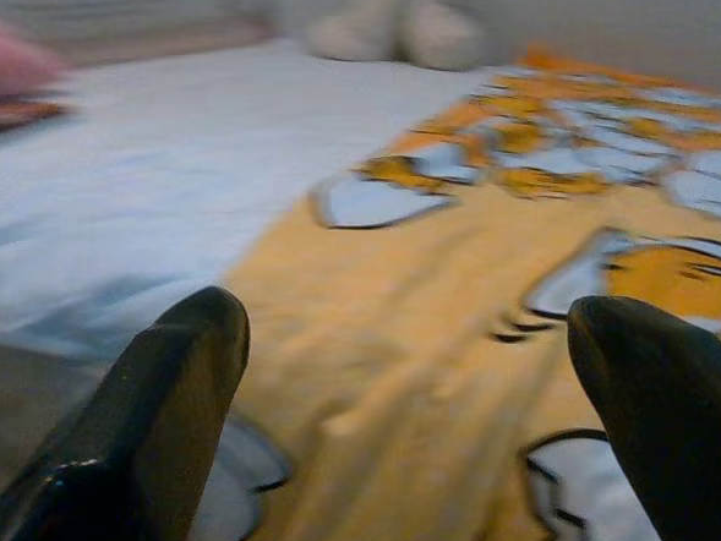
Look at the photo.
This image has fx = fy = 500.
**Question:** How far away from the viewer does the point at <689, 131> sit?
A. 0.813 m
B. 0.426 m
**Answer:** A

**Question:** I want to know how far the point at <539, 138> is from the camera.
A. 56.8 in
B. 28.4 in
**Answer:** B

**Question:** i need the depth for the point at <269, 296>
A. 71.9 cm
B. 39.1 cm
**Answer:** B

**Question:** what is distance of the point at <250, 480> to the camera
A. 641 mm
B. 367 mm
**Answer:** B

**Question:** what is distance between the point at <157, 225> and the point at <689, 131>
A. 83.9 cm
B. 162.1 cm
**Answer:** A

